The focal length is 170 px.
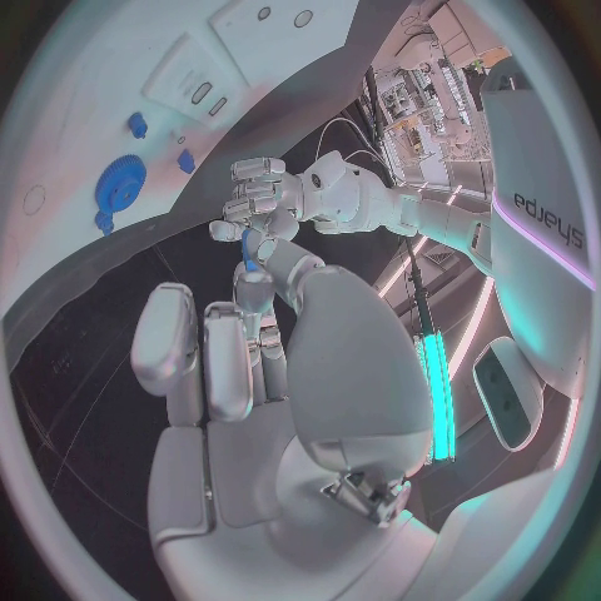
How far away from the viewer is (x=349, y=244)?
3.968 feet

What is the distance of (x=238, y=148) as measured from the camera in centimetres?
28.0

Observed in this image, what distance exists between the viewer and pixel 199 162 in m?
0.217

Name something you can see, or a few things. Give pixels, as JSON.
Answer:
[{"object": "blue gear", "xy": [115, 188]}]

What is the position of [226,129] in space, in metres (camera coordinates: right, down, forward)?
(-0.106, -0.210, 0.195)

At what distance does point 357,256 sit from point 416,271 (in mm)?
734

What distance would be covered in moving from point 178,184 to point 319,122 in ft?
1.586

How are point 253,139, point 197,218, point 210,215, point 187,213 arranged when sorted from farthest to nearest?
1. point 210,215
2. point 197,218
3. point 187,213
4. point 253,139

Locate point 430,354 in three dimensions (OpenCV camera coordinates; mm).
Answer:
(496, 162, 492)

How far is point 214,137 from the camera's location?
19.2 cm

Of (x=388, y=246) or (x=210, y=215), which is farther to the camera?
(x=388, y=246)

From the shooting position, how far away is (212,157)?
23.6cm

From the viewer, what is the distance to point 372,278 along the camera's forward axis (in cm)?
139.3

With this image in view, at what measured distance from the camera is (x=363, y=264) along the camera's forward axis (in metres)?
1.325

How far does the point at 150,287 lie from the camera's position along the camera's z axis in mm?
589

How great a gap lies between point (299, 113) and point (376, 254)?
1.228 m

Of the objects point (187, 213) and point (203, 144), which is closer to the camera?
point (203, 144)

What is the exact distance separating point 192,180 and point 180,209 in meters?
0.087
